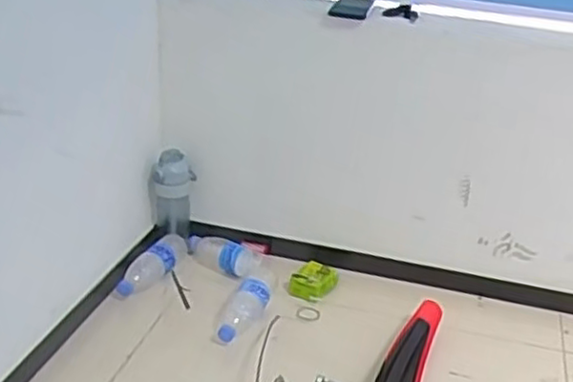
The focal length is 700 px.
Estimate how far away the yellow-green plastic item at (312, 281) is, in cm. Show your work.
Edges: (291, 274), (334, 289)
Actual span ≈ 9.6 cm
Span in the image = √((334 − 291)² + (289 − 274)²) = 46 px
Distance = focal length × actual span ÷ span in the image = 700 × 9.6 ÷ 46 = 146.1 cm
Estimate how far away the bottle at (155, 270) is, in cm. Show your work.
Edges: (116, 294), (184, 240)
Actual span ≈ 18.1 cm
Span in the image = √((184 − 116)² + (294 − 240)²) = 87 px
Distance = focal length × actual span ÷ span in the image = 700 × 18.1 ÷ 87 = 145.6 cm
